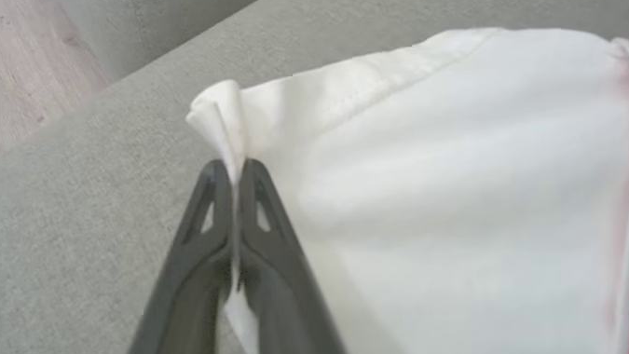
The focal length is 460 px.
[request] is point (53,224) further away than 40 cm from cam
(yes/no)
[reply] No.
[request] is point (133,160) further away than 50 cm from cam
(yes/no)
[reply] No.
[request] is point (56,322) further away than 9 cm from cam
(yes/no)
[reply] Yes.
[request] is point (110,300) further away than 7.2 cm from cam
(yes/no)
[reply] Yes.
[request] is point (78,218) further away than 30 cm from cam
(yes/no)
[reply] No.
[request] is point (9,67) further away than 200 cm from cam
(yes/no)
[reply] No.
